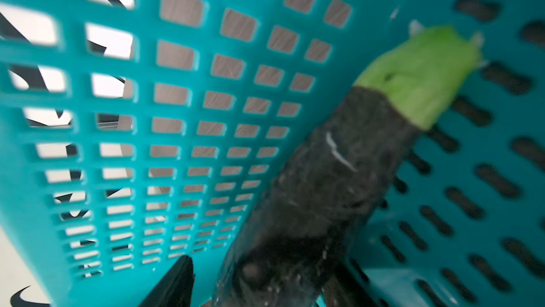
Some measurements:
Prompt: The teal basket near <456, 226> — how much sideways and how much up or down to line up? Tell me briefly.
Response: Roughly 5.4 cm to the right and 4.1 cm up.

